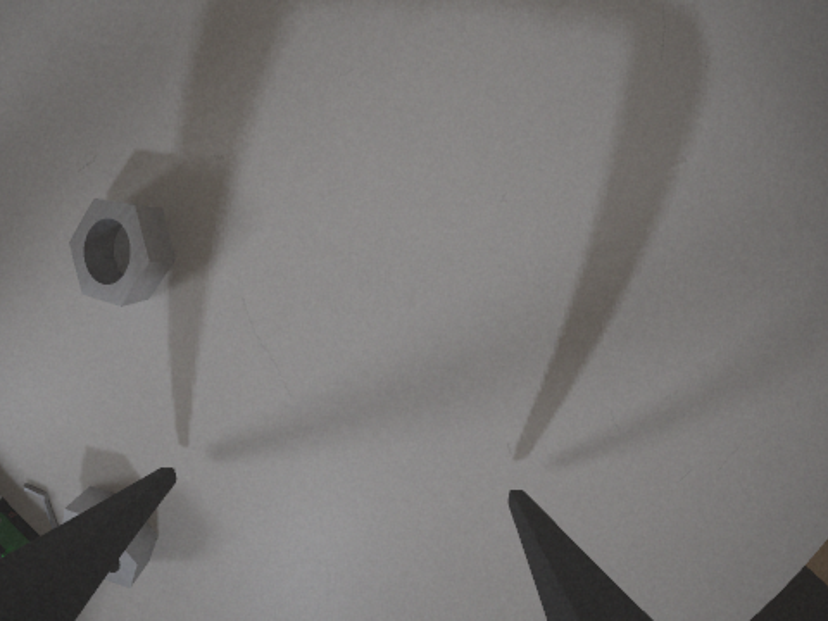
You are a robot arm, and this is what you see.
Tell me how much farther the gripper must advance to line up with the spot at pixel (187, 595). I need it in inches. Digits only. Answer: 0.3
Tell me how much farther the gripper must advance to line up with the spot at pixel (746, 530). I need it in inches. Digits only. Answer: 0.4
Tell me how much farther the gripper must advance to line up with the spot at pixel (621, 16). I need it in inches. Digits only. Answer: 0.3
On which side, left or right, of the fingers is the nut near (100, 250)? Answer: left
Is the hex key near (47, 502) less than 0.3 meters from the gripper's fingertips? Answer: Yes.
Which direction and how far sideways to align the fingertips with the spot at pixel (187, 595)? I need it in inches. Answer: left: 2.6
